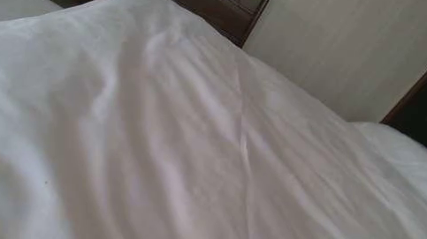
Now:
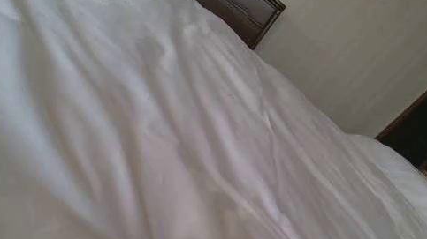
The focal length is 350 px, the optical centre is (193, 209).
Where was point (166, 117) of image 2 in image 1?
[76, 204]
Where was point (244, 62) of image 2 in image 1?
[222, 68]
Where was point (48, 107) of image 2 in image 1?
out of view
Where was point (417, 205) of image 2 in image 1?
out of view
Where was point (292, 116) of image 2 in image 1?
[282, 127]
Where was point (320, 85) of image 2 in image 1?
[322, 67]
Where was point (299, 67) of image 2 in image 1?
[297, 51]
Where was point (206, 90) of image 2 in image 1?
[158, 129]
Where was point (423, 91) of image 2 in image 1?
out of view
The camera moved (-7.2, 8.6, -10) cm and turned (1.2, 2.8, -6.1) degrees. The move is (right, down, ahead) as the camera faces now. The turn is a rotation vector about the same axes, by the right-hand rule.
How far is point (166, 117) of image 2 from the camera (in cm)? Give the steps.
Match in image 1: (76, 204)
Lens distortion: small
Corrected for the turn = (76, 204) rotated by (-1.2, -2.8, 6.1) degrees = (58, 198)
Parallax in x = 58 − 166 = -108 px
Pixels from centre = 58 − 193 = -135 px
Depth = (focal length × move right − pixels from centre × move ahead) ÷ parallax = (350 × (-7.2) − (-135) × (-10)) ÷ (-108) = (-2520 − 1350) ÷ (-108) = -3870 ÷ (-108) = 35.8 cm
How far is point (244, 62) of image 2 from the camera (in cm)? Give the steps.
Match in image 1: (222, 68)
Lens distortion: small
Corrected for the turn = (222, 68) rotated by (-1.2, -2.8, 6.1) degrees = (219, 80)
Parallax in x = 219 − 244 = -25 px
Pixels from centre = 219 − 193 = 26 px
Depth = (focal length × move right − pixels from centre × move ahead) ÷ parallax = (350 × (-7.2) − 26 × (-10)) ÷ (-25) = (-2520 − (-260)) ÷ (-25) = -2260 ÷ (-25) = 90.4 cm
